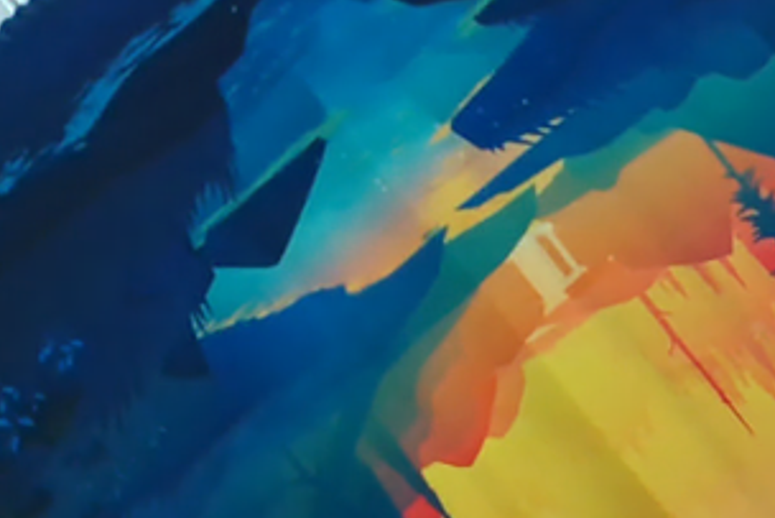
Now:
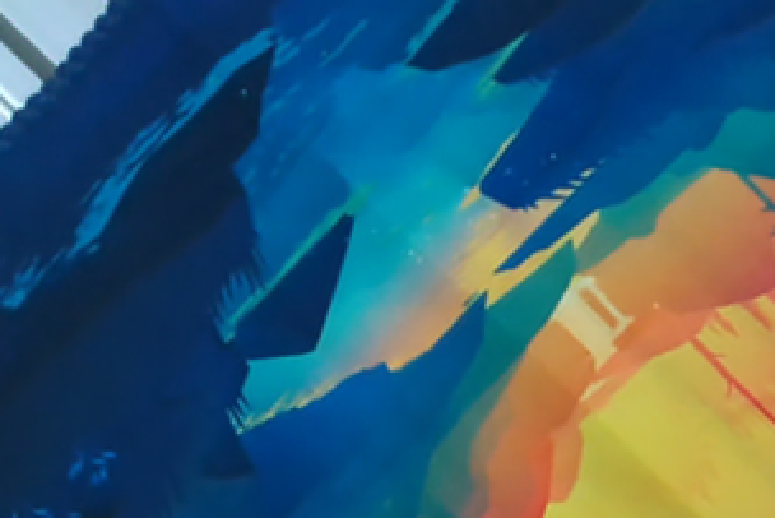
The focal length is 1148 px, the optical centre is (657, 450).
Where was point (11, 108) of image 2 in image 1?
[15, 3]
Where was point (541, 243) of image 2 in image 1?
[505, 186]
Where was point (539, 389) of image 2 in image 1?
[488, 326]
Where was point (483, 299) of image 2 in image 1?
[442, 234]
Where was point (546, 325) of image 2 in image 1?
[502, 265]
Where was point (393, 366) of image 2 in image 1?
[351, 288]
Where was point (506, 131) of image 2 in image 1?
[481, 72]
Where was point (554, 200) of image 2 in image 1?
[521, 144]
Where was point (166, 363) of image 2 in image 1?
[138, 262]
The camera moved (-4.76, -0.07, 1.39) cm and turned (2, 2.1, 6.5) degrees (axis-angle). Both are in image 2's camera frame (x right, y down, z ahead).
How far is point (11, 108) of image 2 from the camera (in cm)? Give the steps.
In image 1: (15, 3)
Lens distortion: small
Without the rotation = (15, 3) rotated by (-2, -2.1, -6.5) degrees = (-78, 117)
Disparity in x = -78 - 11 = -89 px
Pixels from centre = -78 - 657 = -735 px
Depth = (focal length * move right - pixels from centre * move ahead) / disparity = (1148 * (-4.76) - (-735) * 1.39) / (-89) = (-5464.48 - (-1021.65)) / (-89) = -4442.83 / (-89) = 49.9 cm
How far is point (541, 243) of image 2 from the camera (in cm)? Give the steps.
In image 1: (505, 186)
Lens distortion: small
Without the rotation = (505, 186) rotated by (-2, -2.1, -6.5) degrees = (437, 248)
Disparity in x = 437 - 541 = -104 px
Pixels from centre = 437 - 657 = -220 px
Depth = (focal length * move right - pixels from centre * move ahead) / disparity = (1148 * (-4.76) - (-220) * 1.39) / (-104) = (-5464.48 - (-305.8)) / (-104) = -5158.68 / (-104) = 49.6 cm
